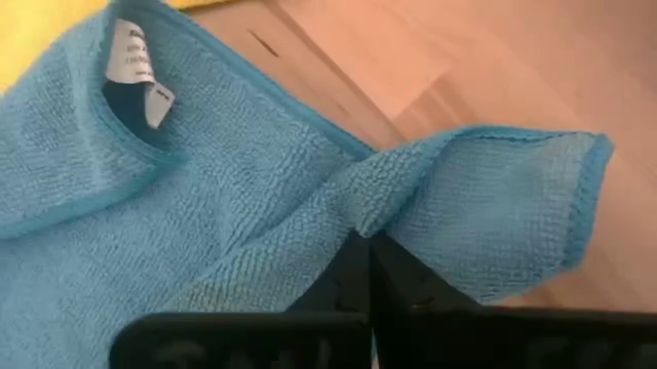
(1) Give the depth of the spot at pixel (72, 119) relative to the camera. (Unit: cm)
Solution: I'd estimate 10.8 cm.
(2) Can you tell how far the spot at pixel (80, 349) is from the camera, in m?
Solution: The camera is 0.113 m from the spot at pixel (80, 349).
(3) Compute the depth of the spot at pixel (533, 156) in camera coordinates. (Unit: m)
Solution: Close to 0.093 m.
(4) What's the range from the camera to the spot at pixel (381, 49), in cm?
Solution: The spot at pixel (381, 49) sits about 9.7 cm away.
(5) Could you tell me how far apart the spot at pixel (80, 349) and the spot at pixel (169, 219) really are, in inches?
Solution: 2.2 in or so.
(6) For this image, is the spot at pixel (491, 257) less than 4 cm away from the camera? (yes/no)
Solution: No.
